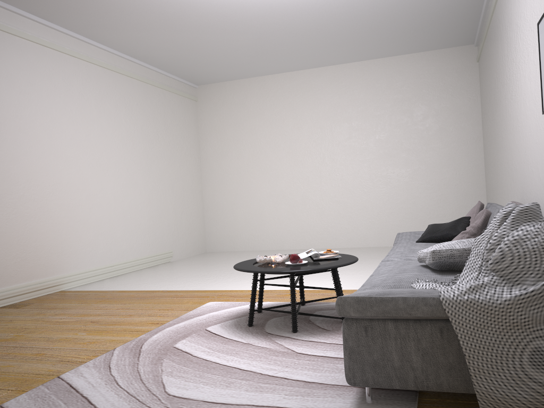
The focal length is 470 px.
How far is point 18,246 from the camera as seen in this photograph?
5073 mm

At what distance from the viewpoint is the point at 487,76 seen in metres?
6.44

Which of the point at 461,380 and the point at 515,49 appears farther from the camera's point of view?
the point at 515,49

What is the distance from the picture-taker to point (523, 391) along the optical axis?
169 centimetres

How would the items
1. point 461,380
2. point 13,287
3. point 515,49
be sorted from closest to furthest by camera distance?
point 461,380, point 515,49, point 13,287

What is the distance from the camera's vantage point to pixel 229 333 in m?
3.27

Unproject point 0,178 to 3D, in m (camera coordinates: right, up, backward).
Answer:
(-3.03, 0.27, -4.92)

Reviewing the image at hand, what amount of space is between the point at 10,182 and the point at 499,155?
5580 mm

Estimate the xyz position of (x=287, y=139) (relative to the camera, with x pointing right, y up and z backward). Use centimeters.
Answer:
(-7, 118, -856)

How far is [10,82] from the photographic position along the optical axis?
5.10 metres

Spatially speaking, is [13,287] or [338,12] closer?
[13,287]

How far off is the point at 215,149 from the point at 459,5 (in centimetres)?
493

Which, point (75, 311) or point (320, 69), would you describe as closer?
point (75, 311)

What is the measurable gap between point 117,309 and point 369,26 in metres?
4.82

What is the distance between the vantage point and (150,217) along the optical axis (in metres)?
7.40

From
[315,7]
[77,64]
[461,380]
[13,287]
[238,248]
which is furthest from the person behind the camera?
[238,248]

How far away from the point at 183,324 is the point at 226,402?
5.05 ft

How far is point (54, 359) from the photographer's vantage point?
9.72 ft

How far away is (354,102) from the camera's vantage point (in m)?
8.18

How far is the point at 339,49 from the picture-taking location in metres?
7.36

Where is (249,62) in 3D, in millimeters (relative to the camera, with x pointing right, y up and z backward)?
(-675, 2343, -7759)

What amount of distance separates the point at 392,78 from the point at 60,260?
5.76 metres

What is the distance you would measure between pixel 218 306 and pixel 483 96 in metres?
5.30
